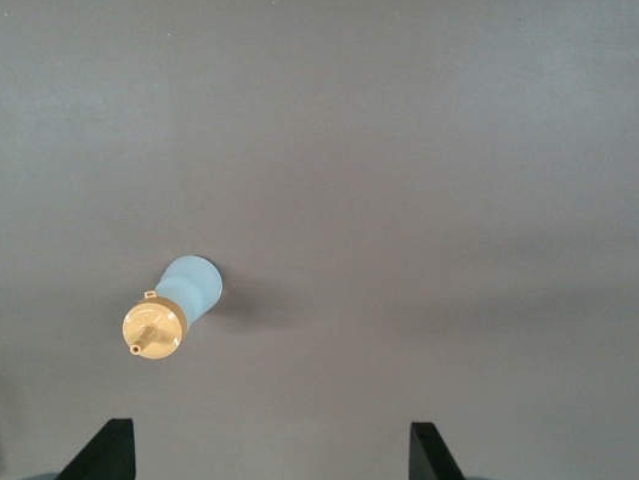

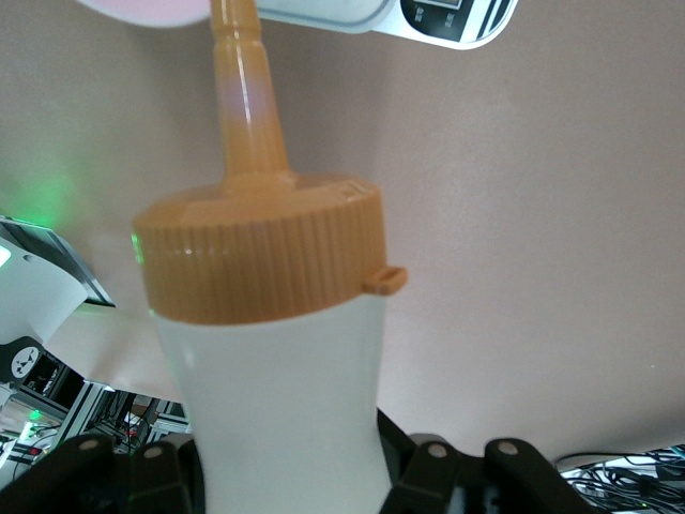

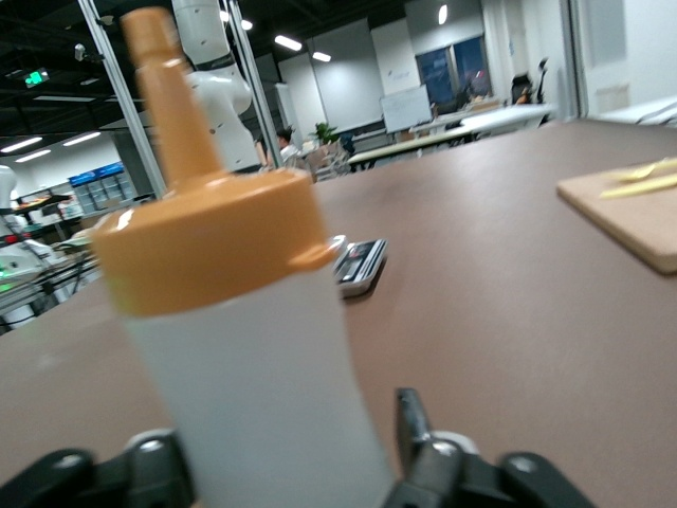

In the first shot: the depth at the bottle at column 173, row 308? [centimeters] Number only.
41.0
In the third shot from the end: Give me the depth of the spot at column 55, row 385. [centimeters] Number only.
58.5
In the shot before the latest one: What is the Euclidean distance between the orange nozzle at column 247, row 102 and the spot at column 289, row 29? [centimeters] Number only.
5.2
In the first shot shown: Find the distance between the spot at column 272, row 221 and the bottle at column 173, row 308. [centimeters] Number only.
17.7
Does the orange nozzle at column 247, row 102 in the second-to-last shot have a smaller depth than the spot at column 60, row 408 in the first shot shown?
Yes
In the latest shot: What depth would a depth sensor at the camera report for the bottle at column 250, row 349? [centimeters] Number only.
8.0
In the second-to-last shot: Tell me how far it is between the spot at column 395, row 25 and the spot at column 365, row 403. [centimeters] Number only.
17.3
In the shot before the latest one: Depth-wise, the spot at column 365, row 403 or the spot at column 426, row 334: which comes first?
spot at column 365, row 403
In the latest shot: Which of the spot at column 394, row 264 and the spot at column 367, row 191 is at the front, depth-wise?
spot at column 394, row 264
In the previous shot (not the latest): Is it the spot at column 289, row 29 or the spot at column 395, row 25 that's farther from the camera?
spot at column 289, row 29
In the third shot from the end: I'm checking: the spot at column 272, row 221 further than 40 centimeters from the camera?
Yes
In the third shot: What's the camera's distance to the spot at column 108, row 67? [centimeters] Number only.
180.8
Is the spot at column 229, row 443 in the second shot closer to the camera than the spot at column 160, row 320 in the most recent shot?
No
